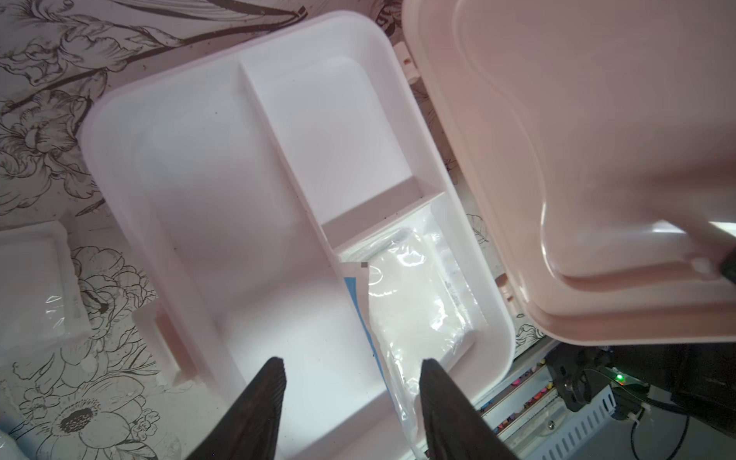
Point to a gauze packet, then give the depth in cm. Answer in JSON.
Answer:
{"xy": [413, 303], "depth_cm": 17.0}

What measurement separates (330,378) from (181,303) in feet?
0.304

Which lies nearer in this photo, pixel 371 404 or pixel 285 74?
pixel 285 74

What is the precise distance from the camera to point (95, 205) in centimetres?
20.7

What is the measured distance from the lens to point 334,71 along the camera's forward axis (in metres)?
0.152

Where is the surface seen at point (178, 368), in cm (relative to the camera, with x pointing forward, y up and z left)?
(12.0, -6.2, 9.0)

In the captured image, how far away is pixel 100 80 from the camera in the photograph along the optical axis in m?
0.209

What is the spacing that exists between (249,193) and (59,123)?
210mm

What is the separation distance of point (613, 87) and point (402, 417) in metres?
0.189

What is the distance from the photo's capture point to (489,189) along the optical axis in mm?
165

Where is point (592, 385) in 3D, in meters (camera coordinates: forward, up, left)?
(0.348, -0.183, -0.282)

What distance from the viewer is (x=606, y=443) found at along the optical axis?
0.366m

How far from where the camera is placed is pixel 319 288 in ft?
0.505

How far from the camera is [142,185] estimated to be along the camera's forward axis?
4.84 inches

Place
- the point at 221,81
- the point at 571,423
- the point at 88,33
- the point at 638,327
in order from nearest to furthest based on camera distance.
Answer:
the point at 221,81
the point at 638,327
the point at 88,33
the point at 571,423

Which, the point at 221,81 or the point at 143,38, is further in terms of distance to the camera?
the point at 143,38

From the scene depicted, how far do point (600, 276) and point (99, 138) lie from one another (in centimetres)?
26.8

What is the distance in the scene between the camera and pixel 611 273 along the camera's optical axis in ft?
0.522
